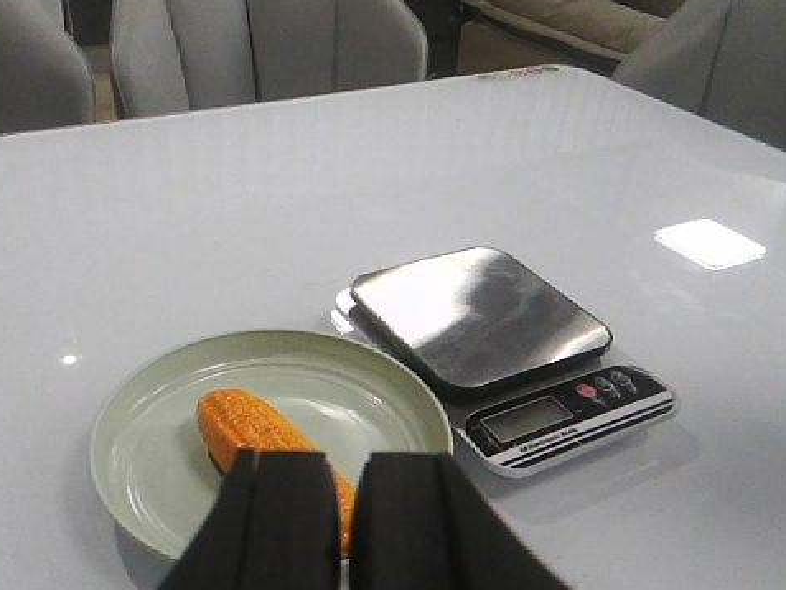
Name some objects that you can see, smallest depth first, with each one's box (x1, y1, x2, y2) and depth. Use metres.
- light green plate: [91, 330, 453, 557], 0.445 m
- silver digital kitchen scale: [333, 247, 676, 478], 0.498 m

